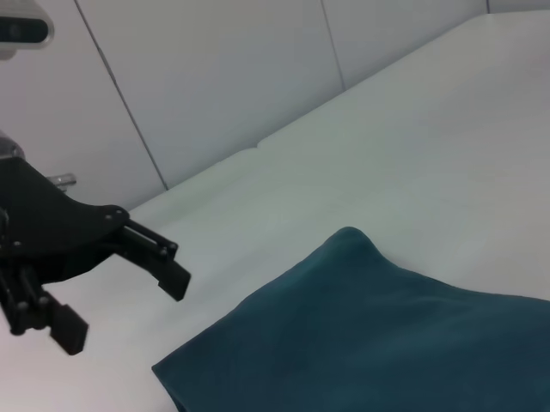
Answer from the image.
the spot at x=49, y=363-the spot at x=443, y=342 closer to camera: the spot at x=443, y=342
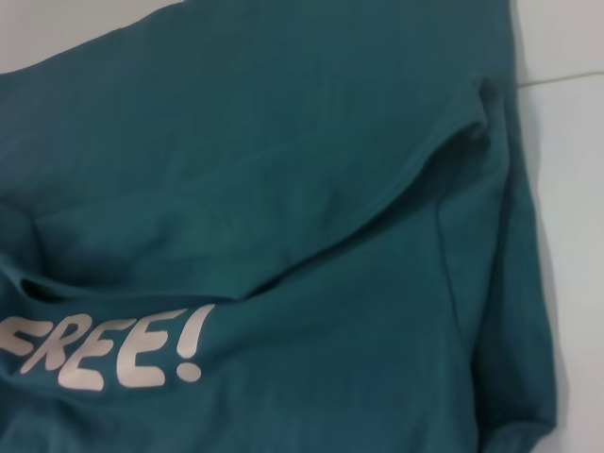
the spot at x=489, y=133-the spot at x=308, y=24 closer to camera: the spot at x=489, y=133
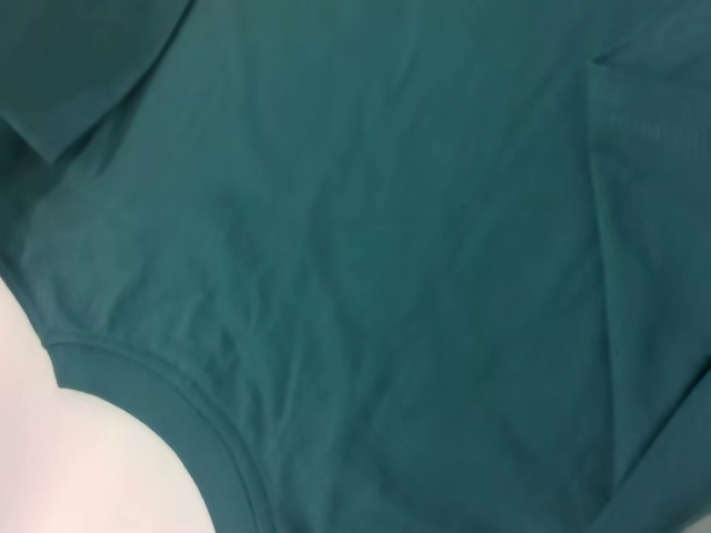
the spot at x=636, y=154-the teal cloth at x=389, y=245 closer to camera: the spot at x=636, y=154
